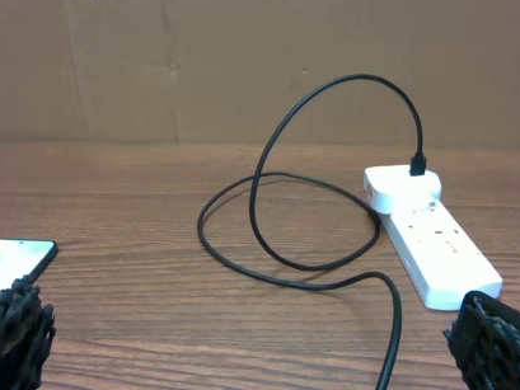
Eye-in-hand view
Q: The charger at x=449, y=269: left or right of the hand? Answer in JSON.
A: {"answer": "right"}
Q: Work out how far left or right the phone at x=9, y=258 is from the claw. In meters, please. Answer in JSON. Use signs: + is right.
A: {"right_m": -0.235}
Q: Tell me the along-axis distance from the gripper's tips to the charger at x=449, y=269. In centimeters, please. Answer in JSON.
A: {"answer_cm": 19.6}
